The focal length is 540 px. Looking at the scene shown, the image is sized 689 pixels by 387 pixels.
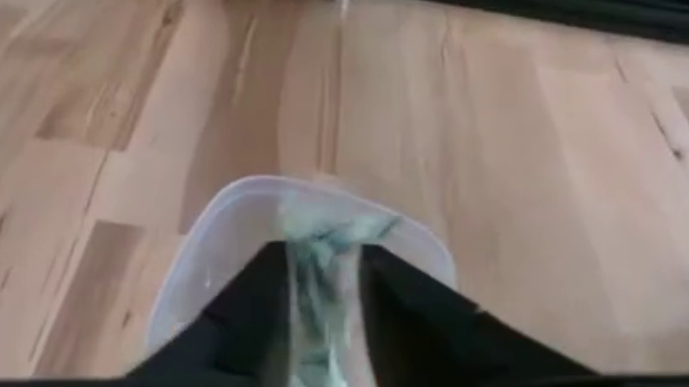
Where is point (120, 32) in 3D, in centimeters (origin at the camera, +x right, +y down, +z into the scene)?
(-12.8, -9.2, 29.2)

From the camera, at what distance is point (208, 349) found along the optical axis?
0.06 meters

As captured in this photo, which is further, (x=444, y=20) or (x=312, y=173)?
(x=444, y=20)

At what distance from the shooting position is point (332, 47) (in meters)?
0.32

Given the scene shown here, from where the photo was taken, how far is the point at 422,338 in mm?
73

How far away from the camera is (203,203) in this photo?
0.760ft

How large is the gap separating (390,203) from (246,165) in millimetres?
69

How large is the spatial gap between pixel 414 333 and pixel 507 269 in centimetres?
17.9

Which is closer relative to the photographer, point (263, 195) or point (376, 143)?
point (263, 195)

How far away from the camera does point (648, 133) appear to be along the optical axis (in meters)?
0.33

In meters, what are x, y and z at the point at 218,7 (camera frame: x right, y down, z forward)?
(-0.079, -0.116, 0.326)

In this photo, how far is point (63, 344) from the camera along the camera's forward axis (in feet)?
0.60

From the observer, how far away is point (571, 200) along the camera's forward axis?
0.28 meters

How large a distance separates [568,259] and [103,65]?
24.8 centimetres

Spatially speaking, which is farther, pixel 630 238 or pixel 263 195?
pixel 630 238

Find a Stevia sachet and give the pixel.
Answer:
[319, 256]

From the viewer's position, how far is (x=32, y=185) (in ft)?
0.72

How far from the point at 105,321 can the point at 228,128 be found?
0.11 meters
